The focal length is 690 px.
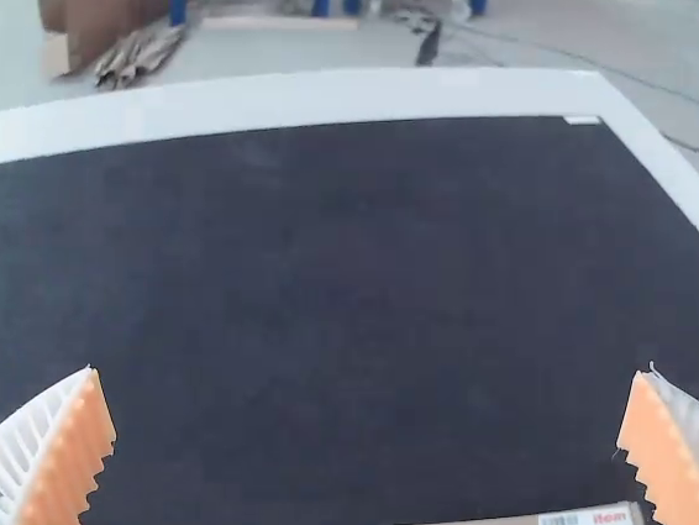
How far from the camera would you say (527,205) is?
2.567ft

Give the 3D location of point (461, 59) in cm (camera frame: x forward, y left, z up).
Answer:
(287.2, -48.9, 89.9)

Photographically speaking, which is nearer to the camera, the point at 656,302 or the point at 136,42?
the point at 656,302

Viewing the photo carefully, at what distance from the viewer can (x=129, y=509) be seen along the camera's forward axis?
0.451 metres

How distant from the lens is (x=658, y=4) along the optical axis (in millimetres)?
4300

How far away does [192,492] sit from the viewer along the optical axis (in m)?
0.472

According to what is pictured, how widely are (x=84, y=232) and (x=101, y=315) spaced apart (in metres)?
0.124

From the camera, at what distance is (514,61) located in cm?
295.4

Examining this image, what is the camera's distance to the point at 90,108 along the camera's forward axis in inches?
33.86

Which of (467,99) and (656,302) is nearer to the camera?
(656,302)

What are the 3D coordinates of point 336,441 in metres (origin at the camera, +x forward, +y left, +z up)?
(0.522, 0.011, -0.140)

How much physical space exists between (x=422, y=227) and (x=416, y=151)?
0.509 ft

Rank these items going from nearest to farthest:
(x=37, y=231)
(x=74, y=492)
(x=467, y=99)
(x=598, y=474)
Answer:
(x=74, y=492) → (x=598, y=474) → (x=37, y=231) → (x=467, y=99)

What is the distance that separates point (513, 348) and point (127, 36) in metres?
2.574

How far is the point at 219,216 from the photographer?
70.8 cm

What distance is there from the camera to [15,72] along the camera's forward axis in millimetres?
2464

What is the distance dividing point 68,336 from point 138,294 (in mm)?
83

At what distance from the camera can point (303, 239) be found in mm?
697

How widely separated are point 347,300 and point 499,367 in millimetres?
154

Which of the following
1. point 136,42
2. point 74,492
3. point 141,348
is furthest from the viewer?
point 136,42

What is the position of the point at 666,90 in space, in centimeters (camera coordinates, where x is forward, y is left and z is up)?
(304.6, -161.0, 89.0)

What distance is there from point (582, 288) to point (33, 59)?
263.9 cm

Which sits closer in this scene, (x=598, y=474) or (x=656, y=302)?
(x=598, y=474)
